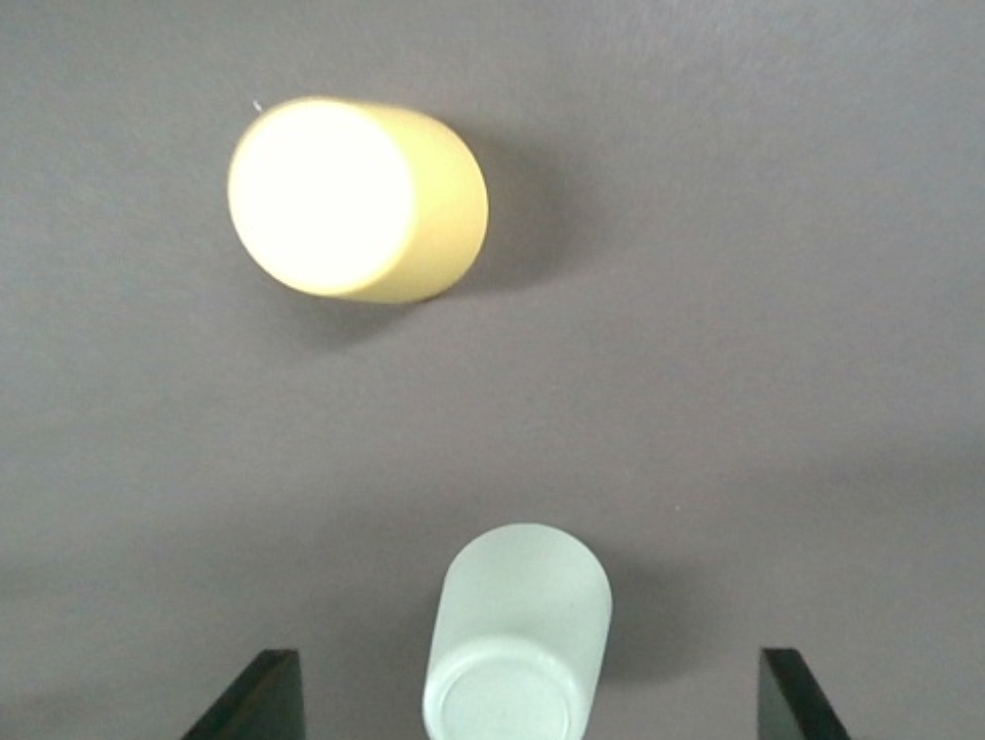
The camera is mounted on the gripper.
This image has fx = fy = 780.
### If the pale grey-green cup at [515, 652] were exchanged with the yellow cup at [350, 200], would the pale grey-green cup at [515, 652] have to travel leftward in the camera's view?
yes

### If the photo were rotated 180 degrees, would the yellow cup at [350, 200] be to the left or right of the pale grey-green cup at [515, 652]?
right

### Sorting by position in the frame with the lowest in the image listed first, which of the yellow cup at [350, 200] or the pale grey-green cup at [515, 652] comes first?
the pale grey-green cup

